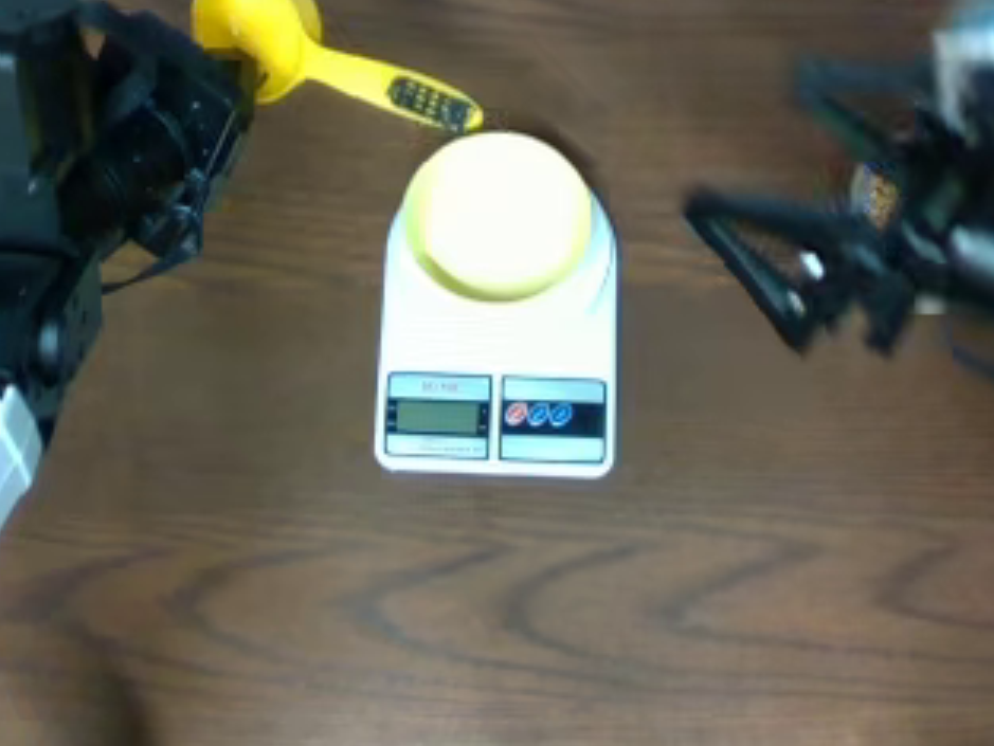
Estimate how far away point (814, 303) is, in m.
0.574
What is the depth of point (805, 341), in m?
0.578
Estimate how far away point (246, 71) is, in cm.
70.9
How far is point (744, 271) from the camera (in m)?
0.590
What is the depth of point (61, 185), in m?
0.576
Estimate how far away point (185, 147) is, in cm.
63.7
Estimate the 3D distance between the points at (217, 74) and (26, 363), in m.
0.181
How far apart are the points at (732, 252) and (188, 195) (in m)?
0.243
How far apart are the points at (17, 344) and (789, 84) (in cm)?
36.0
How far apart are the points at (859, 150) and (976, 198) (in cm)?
10.0
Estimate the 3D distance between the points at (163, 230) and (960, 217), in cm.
34.8
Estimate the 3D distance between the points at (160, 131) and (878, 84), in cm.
31.0
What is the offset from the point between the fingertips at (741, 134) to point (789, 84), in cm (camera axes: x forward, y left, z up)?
2.8, -2.8, 2.7
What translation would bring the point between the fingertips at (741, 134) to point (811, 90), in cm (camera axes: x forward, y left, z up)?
2.3, -3.6, 2.4
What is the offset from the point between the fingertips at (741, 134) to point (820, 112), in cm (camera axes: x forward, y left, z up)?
2.8, -4.2, 1.5
